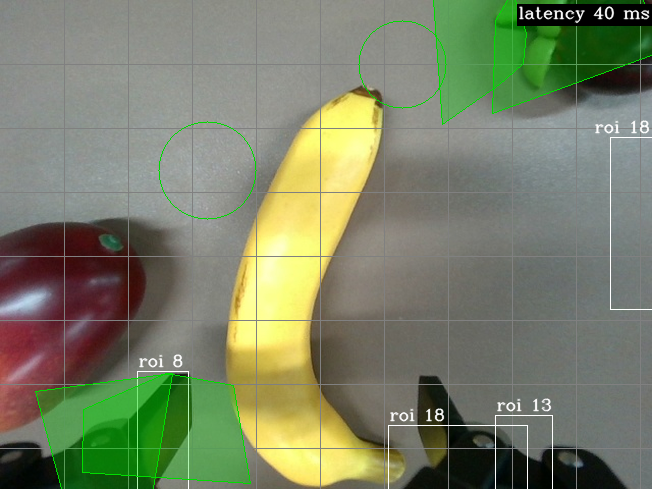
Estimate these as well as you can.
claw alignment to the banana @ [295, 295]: Left by 0.004m, up by 0.043m.
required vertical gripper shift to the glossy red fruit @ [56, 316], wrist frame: Up by 0.038m.
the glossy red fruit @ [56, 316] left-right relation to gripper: Left.
